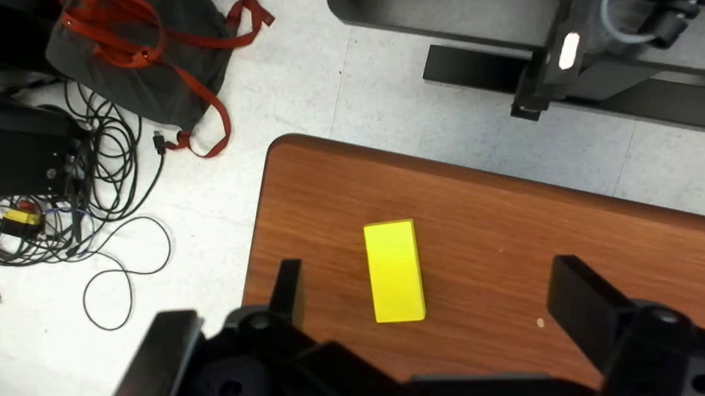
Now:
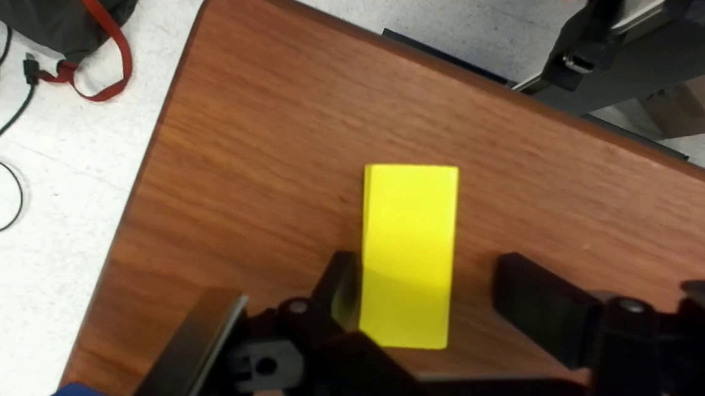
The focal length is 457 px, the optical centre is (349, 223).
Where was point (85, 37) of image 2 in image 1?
[193, 110]
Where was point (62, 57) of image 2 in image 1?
[179, 129]
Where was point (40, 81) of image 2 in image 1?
[167, 150]
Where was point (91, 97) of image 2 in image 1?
[205, 155]
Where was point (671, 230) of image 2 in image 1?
[549, 234]
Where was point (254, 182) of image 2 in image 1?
[310, 242]
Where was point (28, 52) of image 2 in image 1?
[155, 130]
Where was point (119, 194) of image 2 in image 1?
[238, 228]
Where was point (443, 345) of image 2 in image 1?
[422, 317]
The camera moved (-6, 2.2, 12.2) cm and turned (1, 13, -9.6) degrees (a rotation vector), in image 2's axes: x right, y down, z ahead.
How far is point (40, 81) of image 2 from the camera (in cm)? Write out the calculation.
Same point in image 1: (167, 150)
Lens distortion: small
Corrected for the turn = (167, 150) rotated by (-1, -13, 9.6) degrees = (51, 107)
Disparity in y = 107 − 81 = 26 px
Pixels from centre = 107 − 223 = -116 px
Depth = (focal length × move down − pixels from centre × move ahead) / disparity = (457 × 2.2 − (-116) × 12.2) / 26 = (1005.4 − (-1415.2)) / 26 = 2420.6 / 26 = 93.1 cm
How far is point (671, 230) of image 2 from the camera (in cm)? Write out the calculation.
Same point in image 1: (549, 234)
Lens distortion: small
Corrected for the turn = (549, 234) rotated by (-1, -13, 9.6) degrees = (431, 264)
Disparity in x = 431 − 671 = -240 px
Pixels from centre = 431 − 349 = 82 px
Depth = (focal length × move right − pixels from centre × move ahead) / disparity = (457 × (-6) − 82 × 12.2) / (-240) = (-2742 − 1000.4) / (-240) = -3742.4 / (-240) = 15.6 cm
